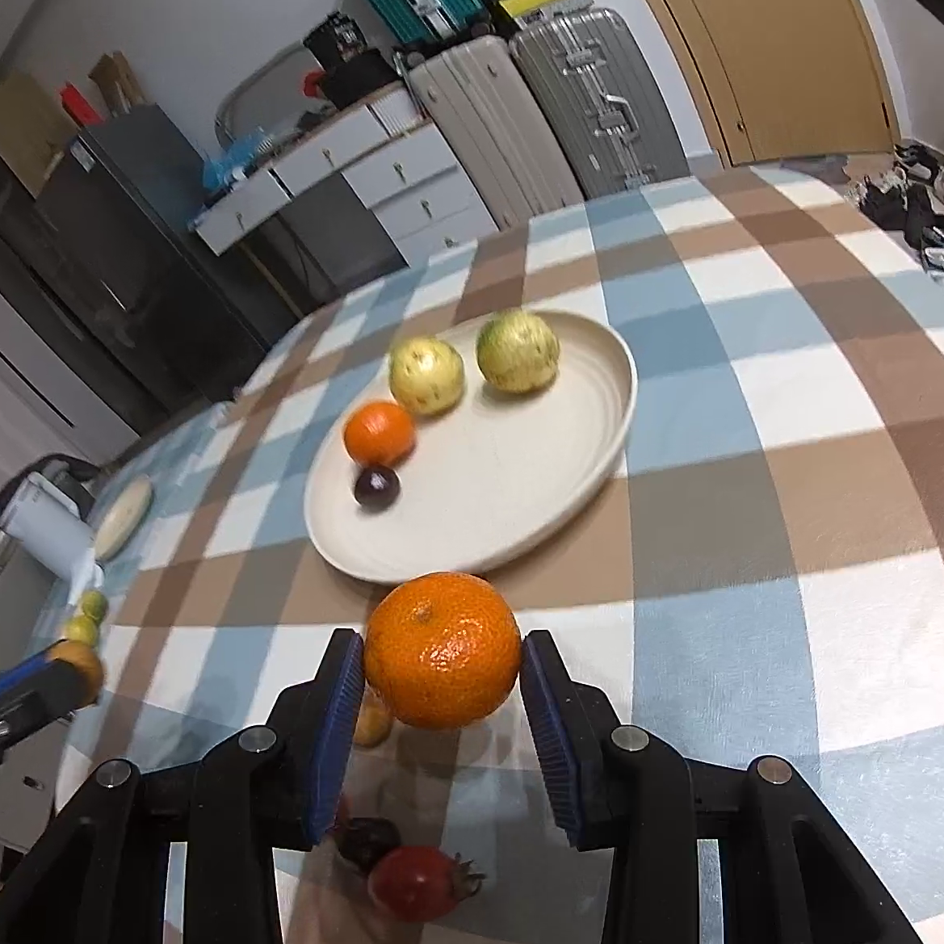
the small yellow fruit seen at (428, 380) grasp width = 5 cm
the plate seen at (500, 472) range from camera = 27 cm
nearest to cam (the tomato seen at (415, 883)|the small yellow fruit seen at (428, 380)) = the tomato
